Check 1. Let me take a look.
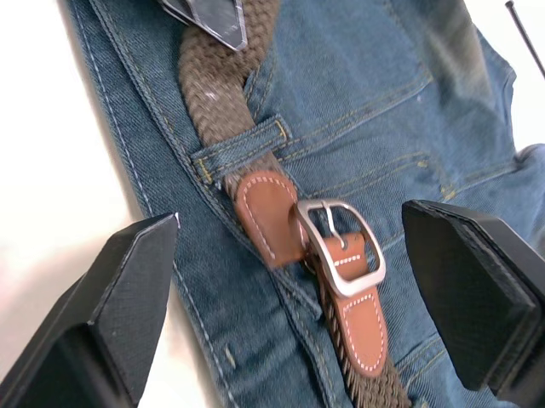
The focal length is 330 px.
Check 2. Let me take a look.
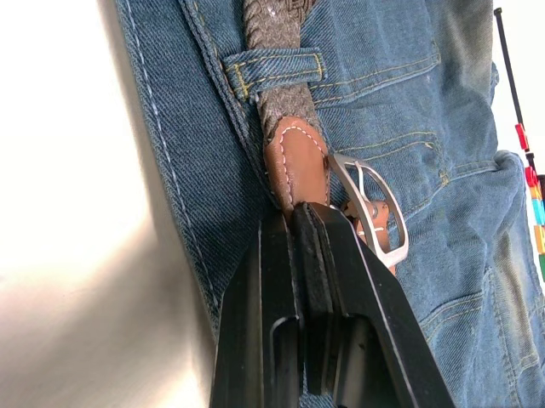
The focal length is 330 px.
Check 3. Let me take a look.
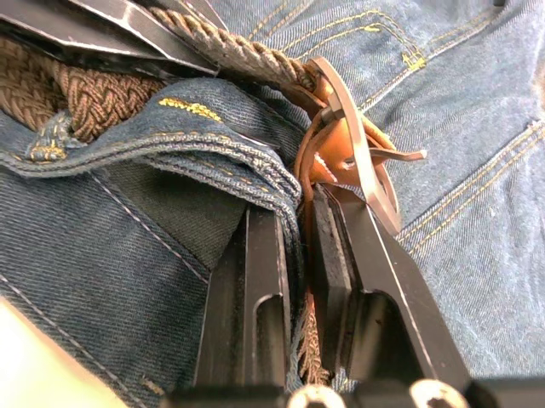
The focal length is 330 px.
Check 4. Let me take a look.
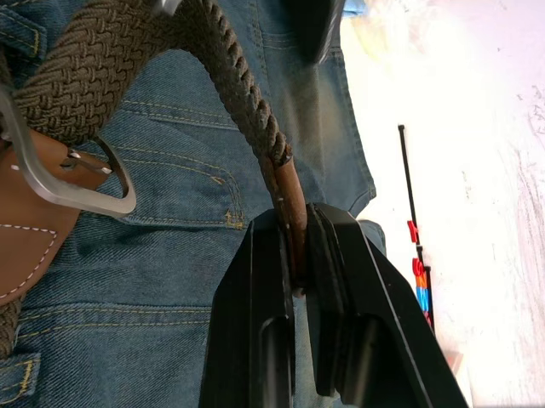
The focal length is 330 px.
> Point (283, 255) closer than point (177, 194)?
yes
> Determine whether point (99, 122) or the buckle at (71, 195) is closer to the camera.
the buckle at (71, 195)
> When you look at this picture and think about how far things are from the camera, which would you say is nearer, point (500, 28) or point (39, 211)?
point (39, 211)
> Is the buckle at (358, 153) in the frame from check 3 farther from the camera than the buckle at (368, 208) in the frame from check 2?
no
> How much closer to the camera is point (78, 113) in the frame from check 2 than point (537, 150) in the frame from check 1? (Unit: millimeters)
269 millimetres
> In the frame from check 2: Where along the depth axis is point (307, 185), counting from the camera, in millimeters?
104 millimetres
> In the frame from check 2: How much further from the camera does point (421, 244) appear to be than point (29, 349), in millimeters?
107 millimetres
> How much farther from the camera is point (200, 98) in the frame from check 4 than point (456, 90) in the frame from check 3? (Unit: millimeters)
79 millimetres
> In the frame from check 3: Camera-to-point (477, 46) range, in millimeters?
162 millimetres
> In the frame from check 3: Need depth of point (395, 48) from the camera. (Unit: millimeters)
143 millimetres
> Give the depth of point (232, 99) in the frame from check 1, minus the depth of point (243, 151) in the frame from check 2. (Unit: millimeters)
46 millimetres
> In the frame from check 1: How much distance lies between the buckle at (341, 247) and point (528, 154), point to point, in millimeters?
308 millimetres
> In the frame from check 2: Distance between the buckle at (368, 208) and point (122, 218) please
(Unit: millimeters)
75 millimetres
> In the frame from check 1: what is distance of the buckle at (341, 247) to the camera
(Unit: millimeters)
137 millimetres
